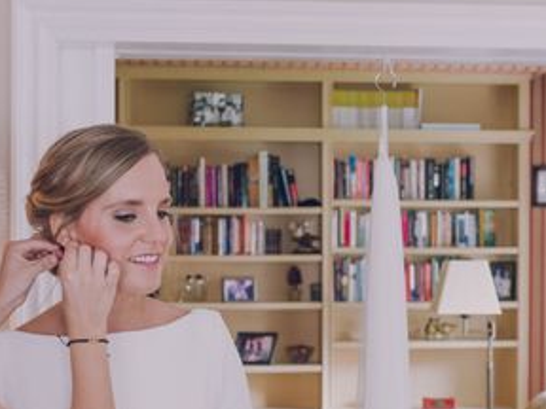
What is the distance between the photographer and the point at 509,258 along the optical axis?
6.48m

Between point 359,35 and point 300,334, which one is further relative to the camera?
point 300,334

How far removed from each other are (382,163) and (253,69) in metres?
3.01

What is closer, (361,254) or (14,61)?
(14,61)

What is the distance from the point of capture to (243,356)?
629 centimetres

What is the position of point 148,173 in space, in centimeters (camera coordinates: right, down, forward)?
(-19, -5, 181)

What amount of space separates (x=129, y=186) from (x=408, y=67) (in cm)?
477

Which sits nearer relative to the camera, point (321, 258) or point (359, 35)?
point (359, 35)

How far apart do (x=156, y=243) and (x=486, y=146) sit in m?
5.06

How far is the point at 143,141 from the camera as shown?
1825 millimetres

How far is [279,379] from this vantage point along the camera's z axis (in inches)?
258

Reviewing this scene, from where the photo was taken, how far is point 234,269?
6.56m

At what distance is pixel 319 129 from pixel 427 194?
713 mm

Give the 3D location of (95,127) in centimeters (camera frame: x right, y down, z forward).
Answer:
(-28, -12, 183)

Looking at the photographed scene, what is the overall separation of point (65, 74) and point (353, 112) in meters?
3.78

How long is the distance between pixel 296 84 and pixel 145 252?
16.1 ft

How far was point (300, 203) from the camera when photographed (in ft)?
21.0

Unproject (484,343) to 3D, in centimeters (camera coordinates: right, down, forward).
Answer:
(117, 77, 631)

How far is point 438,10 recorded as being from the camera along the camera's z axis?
277 centimetres

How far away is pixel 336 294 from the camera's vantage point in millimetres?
6359

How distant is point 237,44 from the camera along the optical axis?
2764mm
